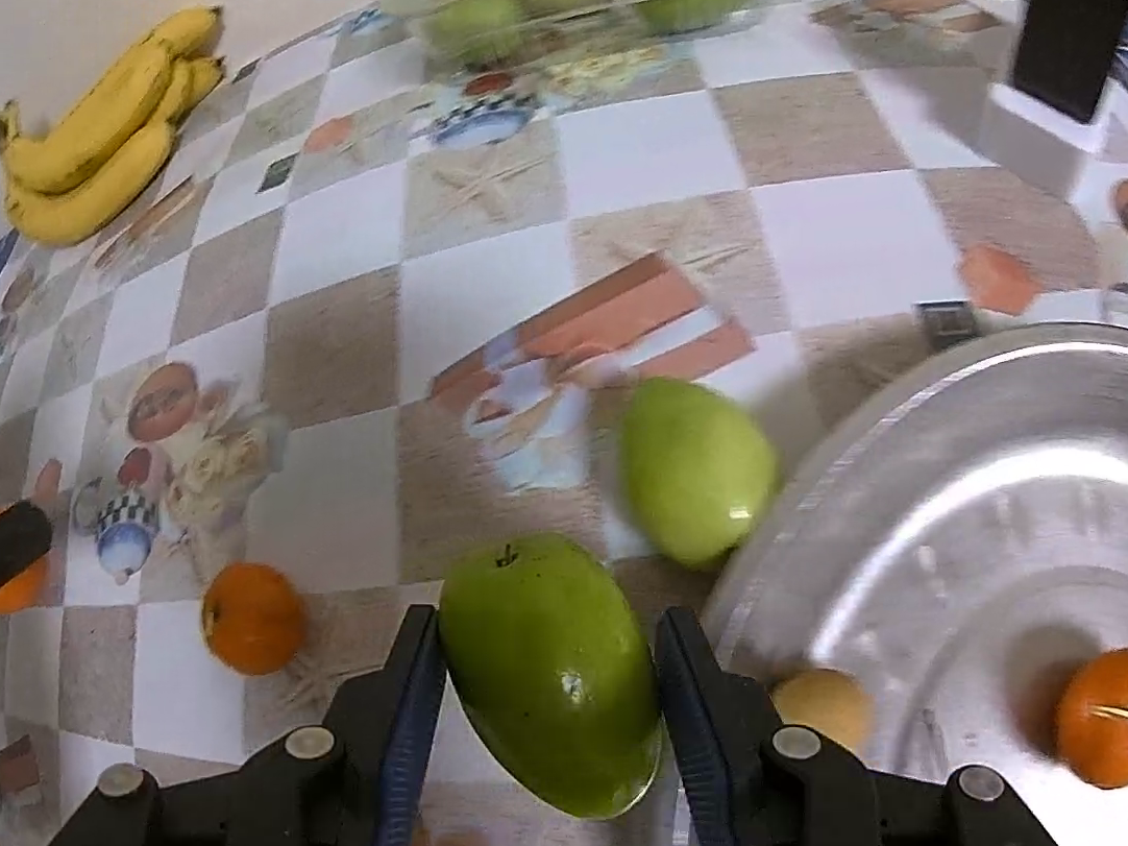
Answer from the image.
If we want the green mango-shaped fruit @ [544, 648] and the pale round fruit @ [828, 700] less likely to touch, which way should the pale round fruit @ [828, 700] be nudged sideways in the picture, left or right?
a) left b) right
b

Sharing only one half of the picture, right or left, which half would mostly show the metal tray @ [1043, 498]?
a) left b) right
b

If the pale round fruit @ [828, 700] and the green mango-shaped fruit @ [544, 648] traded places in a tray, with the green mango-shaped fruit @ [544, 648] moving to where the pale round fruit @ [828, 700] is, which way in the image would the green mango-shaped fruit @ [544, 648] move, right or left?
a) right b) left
a

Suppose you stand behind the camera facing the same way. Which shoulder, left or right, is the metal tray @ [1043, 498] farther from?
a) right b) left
b

